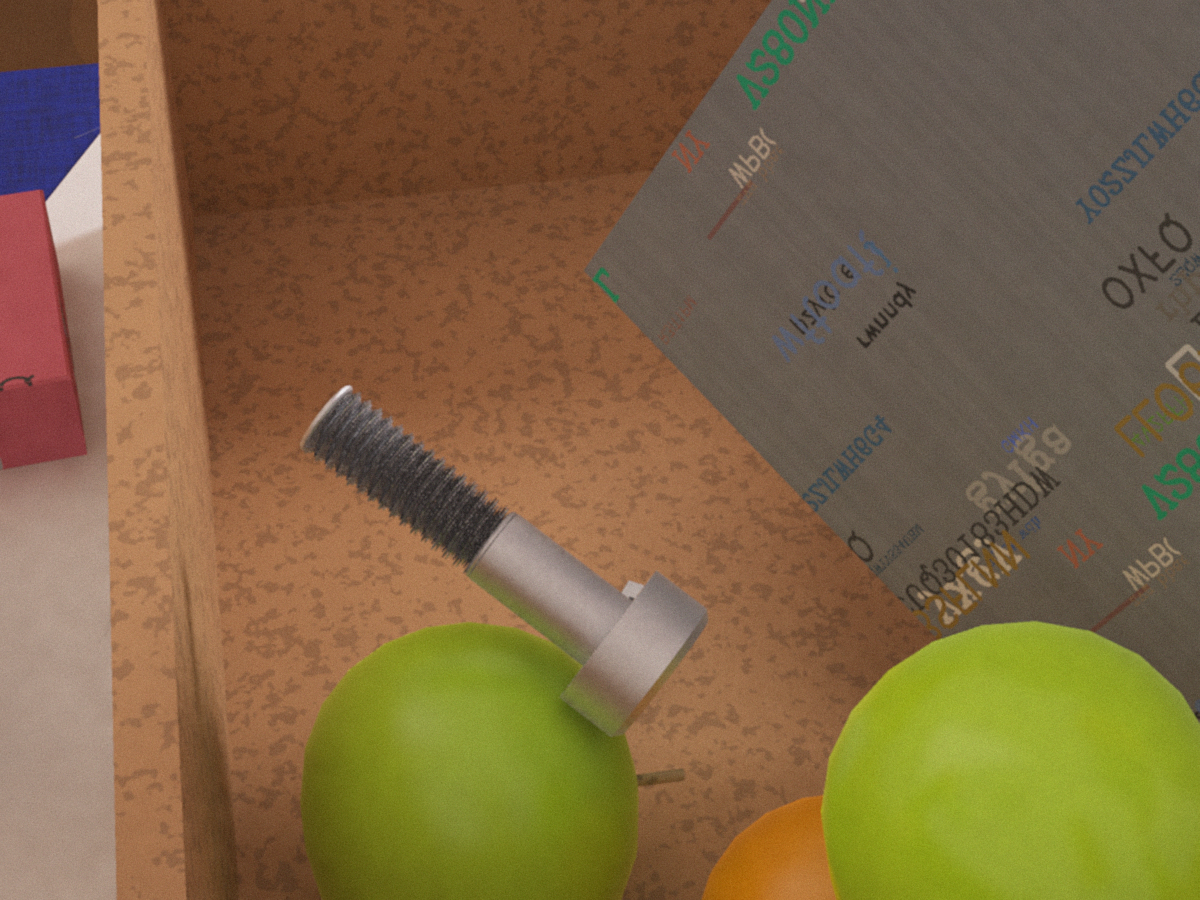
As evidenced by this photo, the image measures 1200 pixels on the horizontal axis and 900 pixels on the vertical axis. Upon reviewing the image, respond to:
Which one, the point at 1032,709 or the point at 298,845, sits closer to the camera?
the point at 1032,709

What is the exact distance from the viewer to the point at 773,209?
0.448m

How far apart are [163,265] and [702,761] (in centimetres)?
16.1

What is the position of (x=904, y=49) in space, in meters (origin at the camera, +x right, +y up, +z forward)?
(0.055, 0.073, 0.411)

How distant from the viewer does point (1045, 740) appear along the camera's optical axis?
0.351 metres

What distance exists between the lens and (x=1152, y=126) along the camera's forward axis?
1.271 ft

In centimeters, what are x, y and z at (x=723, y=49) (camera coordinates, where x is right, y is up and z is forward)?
(3.5, 11.3, 63.9)

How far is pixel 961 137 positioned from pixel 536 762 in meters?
0.140

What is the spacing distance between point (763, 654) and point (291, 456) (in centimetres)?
13.4

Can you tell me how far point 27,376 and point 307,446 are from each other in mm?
159

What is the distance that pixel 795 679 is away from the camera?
1.724ft

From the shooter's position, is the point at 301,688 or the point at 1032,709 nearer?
the point at 1032,709

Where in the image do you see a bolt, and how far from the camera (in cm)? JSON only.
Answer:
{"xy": [517, 564], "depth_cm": 42.4}

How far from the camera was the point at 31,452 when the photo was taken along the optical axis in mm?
576

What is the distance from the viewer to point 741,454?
0.579 meters

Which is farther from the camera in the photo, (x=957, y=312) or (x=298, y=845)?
(x=298, y=845)

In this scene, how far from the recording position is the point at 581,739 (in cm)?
43.2

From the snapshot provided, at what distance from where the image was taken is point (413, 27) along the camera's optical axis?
616mm
